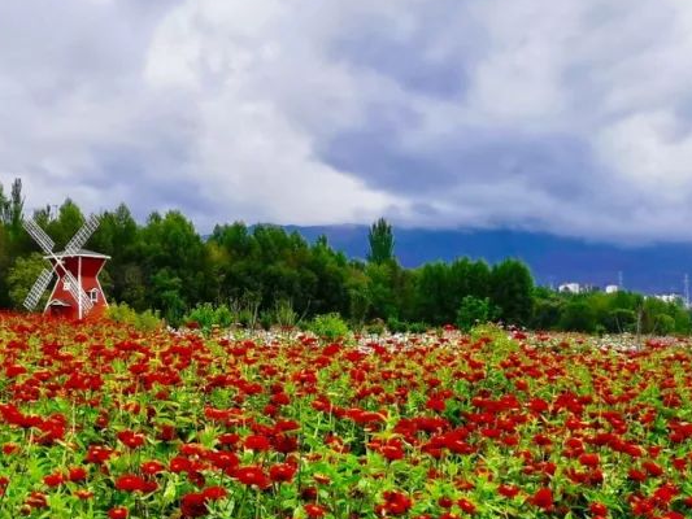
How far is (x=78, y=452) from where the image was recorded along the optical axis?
400 cm

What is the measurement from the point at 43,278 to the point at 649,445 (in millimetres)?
27530

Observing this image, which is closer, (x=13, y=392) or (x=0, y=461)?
(x=0, y=461)

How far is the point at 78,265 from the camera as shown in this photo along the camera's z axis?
88.3 feet

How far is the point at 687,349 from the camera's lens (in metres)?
12.9

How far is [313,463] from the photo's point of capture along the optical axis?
378cm

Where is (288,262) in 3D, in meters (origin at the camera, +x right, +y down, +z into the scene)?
(-3.55, 0.28, 49.49)

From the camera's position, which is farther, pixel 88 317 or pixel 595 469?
pixel 88 317

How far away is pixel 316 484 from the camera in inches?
145

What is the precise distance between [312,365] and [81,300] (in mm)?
20259

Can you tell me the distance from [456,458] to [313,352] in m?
3.47

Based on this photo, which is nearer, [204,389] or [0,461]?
[0,461]

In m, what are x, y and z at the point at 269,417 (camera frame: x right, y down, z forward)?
(-0.50, 1.03, 5.19)

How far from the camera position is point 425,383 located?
7069 millimetres

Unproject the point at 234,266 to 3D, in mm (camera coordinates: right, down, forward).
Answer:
(-6518, 482, 46799)

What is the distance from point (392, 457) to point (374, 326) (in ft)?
64.4

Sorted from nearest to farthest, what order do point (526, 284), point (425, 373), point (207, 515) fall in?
1. point (207, 515)
2. point (425, 373)
3. point (526, 284)

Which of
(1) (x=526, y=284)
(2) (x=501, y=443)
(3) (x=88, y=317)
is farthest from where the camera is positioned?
(1) (x=526, y=284)

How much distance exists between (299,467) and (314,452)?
0.39 feet

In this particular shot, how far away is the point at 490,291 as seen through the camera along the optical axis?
50.7 meters

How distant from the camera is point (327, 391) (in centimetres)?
595

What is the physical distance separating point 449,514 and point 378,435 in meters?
0.94

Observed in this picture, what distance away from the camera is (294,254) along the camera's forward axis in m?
50.2
